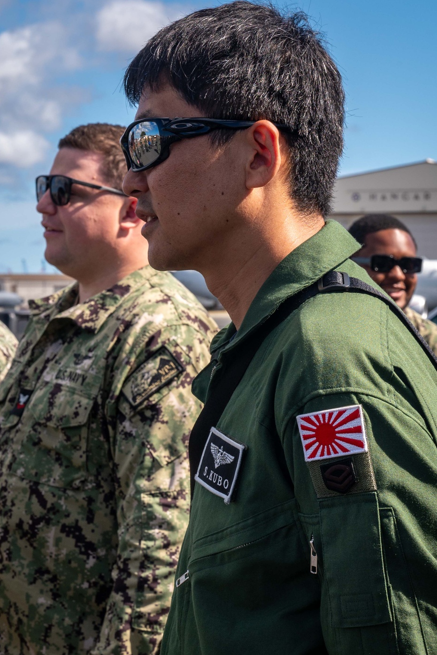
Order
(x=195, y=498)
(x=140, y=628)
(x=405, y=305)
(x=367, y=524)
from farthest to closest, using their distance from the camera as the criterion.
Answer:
(x=405, y=305) → (x=140, y=628) → (x=195, y=498) → (x=367, y=524)

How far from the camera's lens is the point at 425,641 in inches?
38.2

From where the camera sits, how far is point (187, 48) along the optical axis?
5.01ft

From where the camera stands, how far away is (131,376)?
2314mm

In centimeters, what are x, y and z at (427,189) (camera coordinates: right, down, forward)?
(1304, -861, 3861)

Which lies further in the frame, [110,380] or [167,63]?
[110,380]

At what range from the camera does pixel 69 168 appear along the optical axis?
3021 mm

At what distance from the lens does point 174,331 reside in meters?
2.43

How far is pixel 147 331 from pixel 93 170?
3.33ft

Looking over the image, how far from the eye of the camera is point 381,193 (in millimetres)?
39040

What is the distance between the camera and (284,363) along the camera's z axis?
1170mm

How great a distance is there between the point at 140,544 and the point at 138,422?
416mm

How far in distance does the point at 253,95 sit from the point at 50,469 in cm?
157

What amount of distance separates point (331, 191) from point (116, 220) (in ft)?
4.95

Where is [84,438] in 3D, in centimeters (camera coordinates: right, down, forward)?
(-50, 41, 232)

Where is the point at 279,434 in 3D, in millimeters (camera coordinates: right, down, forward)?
(111, 196, 1137)

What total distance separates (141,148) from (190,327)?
1.03 m

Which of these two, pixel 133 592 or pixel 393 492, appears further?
pixel 133 592

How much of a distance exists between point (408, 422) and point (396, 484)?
0.35 feet

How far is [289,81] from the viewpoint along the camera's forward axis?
1.49 m

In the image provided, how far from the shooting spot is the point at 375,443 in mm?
1013

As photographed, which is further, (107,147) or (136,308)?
(107,147)

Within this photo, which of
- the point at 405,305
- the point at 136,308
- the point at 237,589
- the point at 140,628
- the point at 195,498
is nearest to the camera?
the point at 237,589
